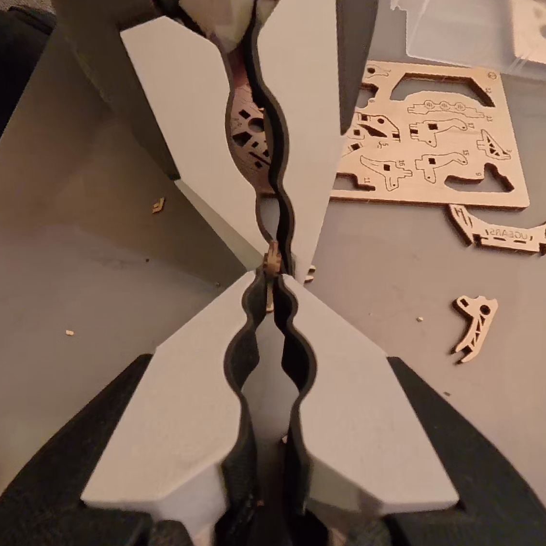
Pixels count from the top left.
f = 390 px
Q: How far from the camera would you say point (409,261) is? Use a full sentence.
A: Point (409,261) lies at roughly 7.3 in from the camera.
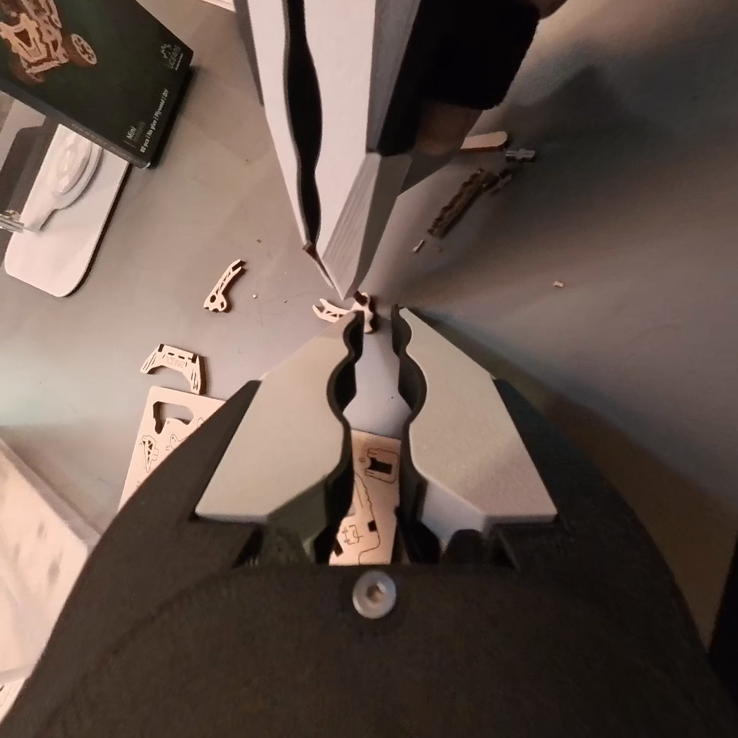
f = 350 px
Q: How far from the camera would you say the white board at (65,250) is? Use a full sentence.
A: The white board at (65,250) lies at roughly 11.8 in from the camera.
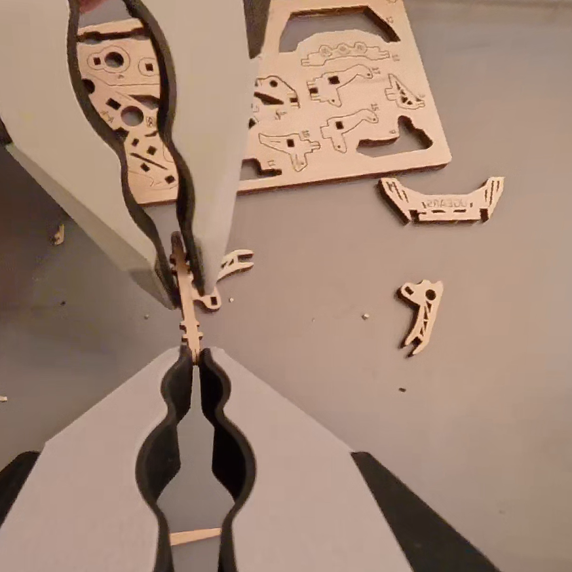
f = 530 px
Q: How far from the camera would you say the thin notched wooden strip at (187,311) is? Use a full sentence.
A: The thin notched wooden strip at (187,311) lies at roughly 6.2 in from the camera.
